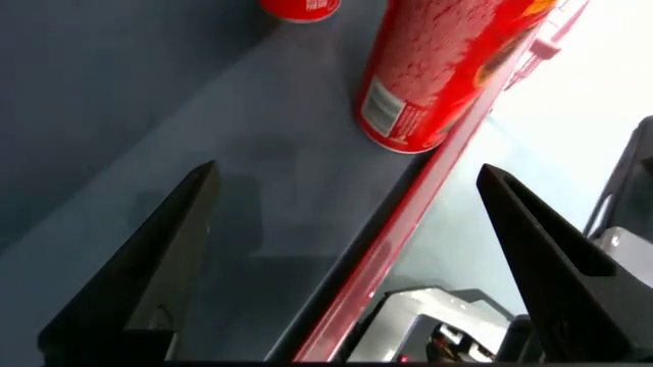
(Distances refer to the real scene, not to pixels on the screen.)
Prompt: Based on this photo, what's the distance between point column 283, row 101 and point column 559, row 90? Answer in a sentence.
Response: distance from point column 283, row 101 to point column 559, row 90 is roughly 172.7 cm

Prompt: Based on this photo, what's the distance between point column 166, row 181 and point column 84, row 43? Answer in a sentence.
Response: distance from point column 166, row 181 to point column 84, row 43 is roughly 11.9 cm

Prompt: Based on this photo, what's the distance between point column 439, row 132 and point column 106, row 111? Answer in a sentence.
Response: distance from point column 439, row 132 to point column 106, row 111 is roughly 20.0 cm

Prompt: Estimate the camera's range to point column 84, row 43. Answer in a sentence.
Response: Seen from the camera, point column 84, row 43 lies at a depth of 21.9 cm.

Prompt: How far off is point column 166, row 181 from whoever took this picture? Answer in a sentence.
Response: Along the camera's viewing axis, point column 166, row 181 is 18.9 cm out.

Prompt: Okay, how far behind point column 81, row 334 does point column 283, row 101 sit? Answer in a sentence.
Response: Point column 283, row 101 is farther from the camera than point column 81, row 334 by 15.5 cm.

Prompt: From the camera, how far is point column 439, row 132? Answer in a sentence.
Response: From where the picture was taken, point column 439, row 132 is about 19.7 cm away.

